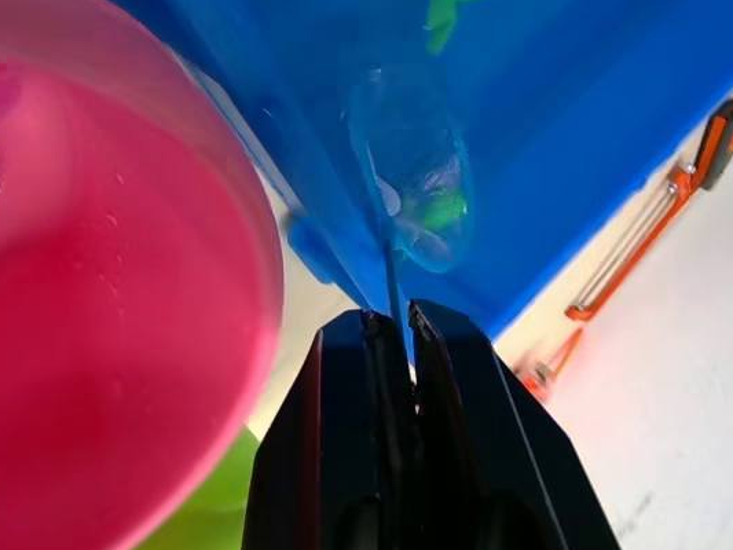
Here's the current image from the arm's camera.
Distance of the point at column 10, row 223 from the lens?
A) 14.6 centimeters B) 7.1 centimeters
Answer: A)
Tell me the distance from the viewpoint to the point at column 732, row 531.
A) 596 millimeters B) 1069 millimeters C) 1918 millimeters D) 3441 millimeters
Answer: A)
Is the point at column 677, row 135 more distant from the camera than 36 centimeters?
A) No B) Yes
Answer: A)
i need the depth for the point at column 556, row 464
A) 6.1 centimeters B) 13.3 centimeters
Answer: A)
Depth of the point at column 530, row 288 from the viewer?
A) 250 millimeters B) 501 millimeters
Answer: A)
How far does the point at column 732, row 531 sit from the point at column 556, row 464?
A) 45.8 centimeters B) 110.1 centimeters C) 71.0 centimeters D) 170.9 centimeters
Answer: C)
